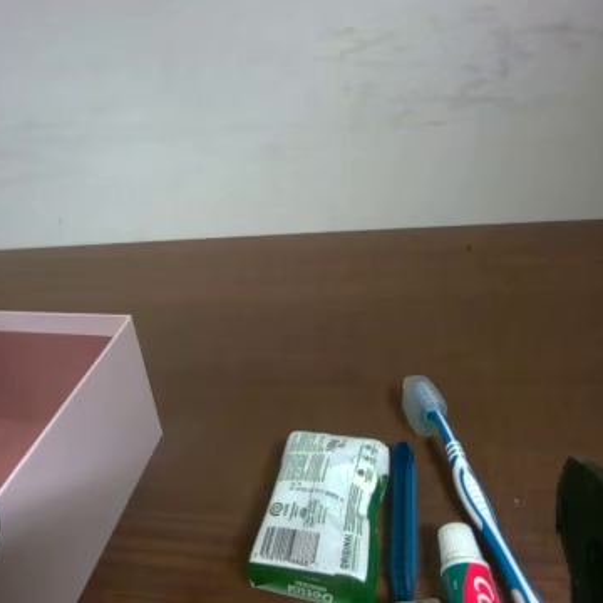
The approach-axis offset between the TCP and the toothbrush at [421, 401] is 202 mm.
The side-to-side move that centers the gripper on the toothpaste tube at [466, 563] is 90 mm to the right.
The side of the gripper that the toothbrush at [421, 401] is on is the right.
Along the tool axis, the toothpaste tube at [466, 563] sits beyond the tool tip by 93 mm.
For pointing at the toothpaste tube at [466, 563], the required shift in the wrist image is down.
